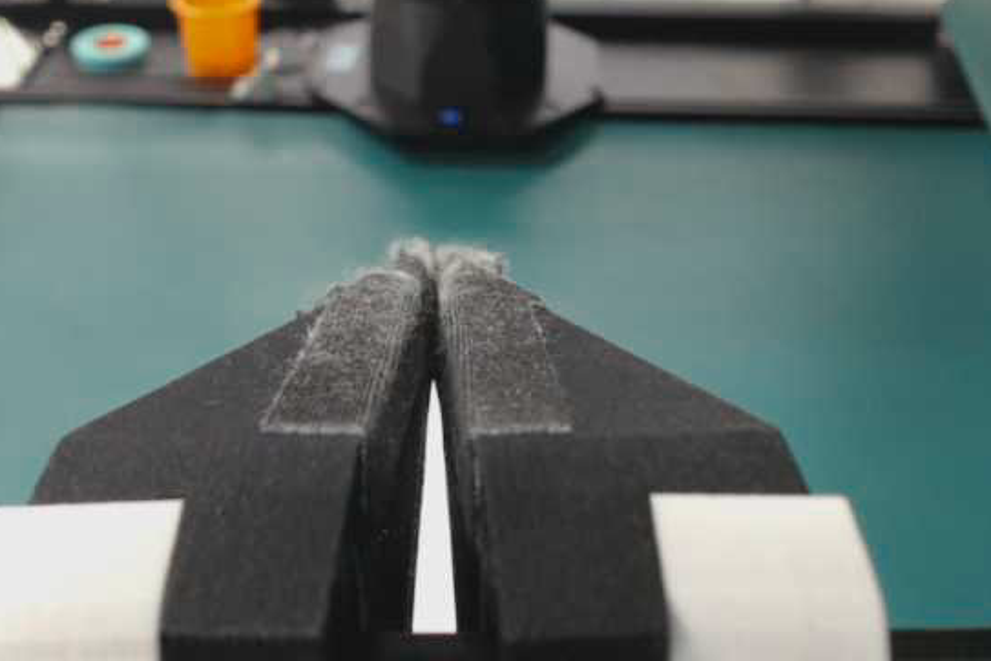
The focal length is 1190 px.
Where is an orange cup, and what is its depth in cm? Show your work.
Position in the image: (216, 24)
Edges: (177, 31), (260, 31)
Apparent size = 260 - 177 = 83 px
Real size ~ 5.6 cm
Depth = focal length * real size / apparent size = 1190 * 5.6 / 83 = 80.3 cm
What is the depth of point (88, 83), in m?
0.822
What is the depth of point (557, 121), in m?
0.791
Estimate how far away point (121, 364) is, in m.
0.580
